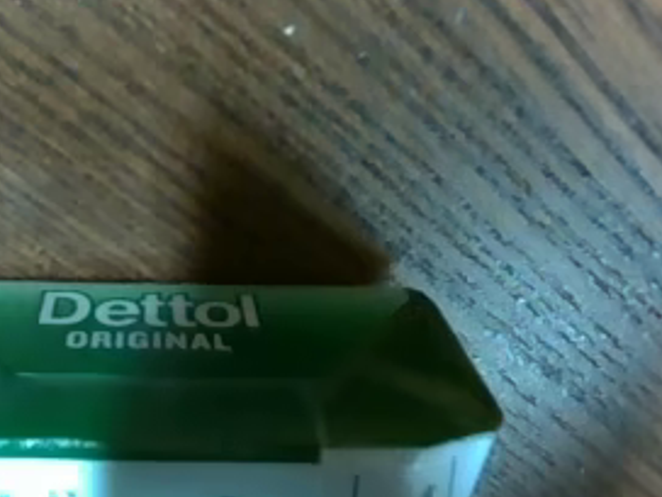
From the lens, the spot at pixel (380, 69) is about 0.078 m away.
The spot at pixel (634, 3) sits 0.081 m from the camera.
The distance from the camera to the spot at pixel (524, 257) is 0.090 m.
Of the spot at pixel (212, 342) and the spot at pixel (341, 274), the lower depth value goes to the spot at pixel (212, 342).
